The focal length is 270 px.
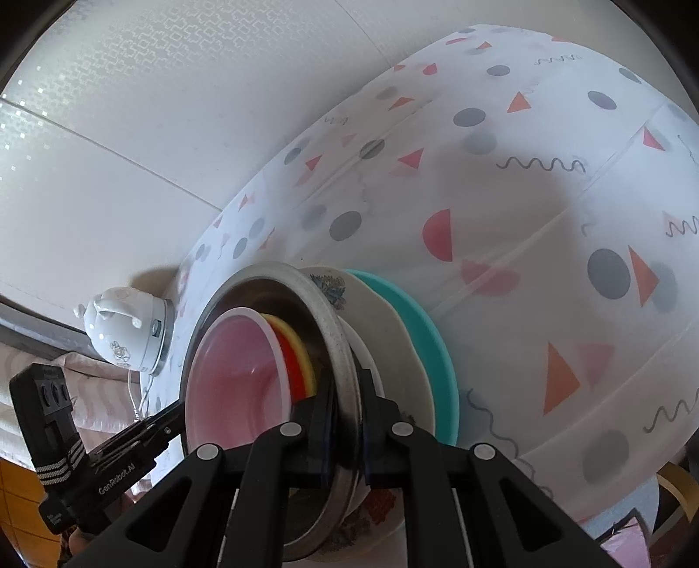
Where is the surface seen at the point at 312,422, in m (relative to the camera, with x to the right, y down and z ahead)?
(-0.010, 0.040, 0.085)

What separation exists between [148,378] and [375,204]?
54.8 cm

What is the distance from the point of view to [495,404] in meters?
0.118

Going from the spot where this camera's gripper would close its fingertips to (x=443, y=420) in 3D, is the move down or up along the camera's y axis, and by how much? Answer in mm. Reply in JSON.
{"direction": "down", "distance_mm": 22}

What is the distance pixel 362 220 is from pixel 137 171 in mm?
379

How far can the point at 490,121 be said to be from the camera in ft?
0.537

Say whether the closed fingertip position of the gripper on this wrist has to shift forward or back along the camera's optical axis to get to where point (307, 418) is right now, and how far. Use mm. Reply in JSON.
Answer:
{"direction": "back", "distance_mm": 40}

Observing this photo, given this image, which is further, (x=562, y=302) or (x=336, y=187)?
(x=336, y=187)

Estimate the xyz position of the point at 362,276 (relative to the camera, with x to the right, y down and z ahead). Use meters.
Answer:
(0.013, -0.017, 0.174)

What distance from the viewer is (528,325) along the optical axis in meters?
0.120

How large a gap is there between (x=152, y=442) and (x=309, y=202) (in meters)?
0.258

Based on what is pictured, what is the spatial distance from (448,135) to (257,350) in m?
0.231

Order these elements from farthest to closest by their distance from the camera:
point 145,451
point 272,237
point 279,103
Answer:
point 279,103
point 272,237
point 145,451

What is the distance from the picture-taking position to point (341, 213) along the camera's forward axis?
231 millimetres

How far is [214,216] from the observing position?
16.69 inches

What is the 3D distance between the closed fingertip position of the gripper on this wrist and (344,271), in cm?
6.1

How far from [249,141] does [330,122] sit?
5.34 inches

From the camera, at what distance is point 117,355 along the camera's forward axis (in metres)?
0.333

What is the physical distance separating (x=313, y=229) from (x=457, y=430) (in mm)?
205

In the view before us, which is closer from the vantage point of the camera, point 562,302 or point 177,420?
point 562,302

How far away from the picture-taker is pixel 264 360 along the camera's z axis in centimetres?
17.8

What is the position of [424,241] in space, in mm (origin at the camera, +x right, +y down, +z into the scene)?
(55, -41, 174)

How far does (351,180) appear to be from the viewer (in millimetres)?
238

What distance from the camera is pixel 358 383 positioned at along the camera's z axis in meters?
0.098

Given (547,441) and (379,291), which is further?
(379,291)

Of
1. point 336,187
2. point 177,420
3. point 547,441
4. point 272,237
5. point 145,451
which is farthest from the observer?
point 272,237

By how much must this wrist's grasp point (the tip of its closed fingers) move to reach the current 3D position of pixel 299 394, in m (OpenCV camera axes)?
(-0.020, 0.003, -0.019)
